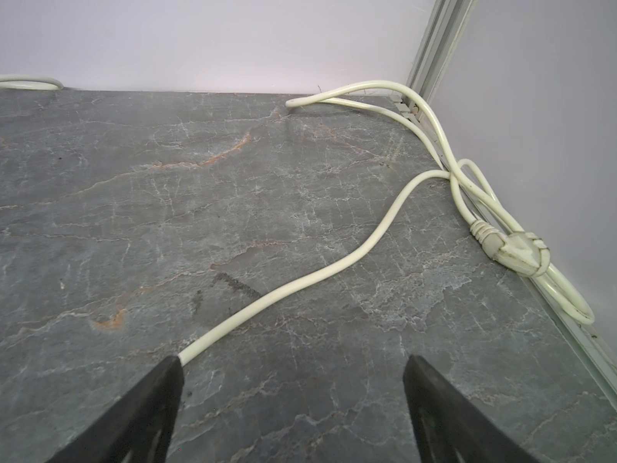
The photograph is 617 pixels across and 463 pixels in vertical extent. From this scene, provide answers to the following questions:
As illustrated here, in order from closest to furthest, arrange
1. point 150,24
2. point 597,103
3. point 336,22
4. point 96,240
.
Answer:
point 96,240 < point 597,103 < point 150,24 < point 336,22

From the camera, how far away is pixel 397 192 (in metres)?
0.272

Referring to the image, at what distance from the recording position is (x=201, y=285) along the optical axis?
0.184 meters

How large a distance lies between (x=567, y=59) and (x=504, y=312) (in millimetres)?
232

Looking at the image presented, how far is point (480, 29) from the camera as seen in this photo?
13.18 inches

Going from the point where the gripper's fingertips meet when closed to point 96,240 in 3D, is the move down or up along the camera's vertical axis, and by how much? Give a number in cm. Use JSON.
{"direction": "up", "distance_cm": 4.1}

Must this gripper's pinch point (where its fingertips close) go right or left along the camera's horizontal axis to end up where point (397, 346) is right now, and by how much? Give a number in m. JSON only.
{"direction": "right", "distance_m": 0.065}

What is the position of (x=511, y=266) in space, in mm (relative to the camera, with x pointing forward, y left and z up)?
(219, -160, -26)

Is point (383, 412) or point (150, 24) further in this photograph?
point (150, 24)

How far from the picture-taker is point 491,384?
0.172m

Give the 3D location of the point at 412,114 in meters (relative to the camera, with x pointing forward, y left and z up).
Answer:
(0.365, -0.142, 0.152)

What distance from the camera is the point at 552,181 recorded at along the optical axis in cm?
26.4

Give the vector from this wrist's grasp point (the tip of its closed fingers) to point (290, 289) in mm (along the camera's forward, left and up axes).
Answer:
(89, 6, 9)

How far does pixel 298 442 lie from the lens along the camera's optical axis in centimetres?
14.1

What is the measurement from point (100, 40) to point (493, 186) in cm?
52.0

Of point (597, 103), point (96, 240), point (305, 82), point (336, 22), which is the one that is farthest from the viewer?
point (305, 82)

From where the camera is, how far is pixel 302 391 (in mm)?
155

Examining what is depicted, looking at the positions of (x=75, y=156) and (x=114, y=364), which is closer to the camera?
(x=114, y=364)

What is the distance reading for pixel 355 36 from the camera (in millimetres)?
376

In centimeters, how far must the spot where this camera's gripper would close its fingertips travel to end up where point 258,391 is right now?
7.2

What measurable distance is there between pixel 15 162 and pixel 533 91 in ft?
1.725

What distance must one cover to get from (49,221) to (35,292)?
0.065 m

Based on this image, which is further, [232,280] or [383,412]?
[232,280]

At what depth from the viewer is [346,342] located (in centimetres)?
17.5

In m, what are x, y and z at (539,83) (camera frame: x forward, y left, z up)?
(0.274, -0.232, 0.141)

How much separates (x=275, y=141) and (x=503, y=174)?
265mm

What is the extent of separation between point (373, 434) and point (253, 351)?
0.079m
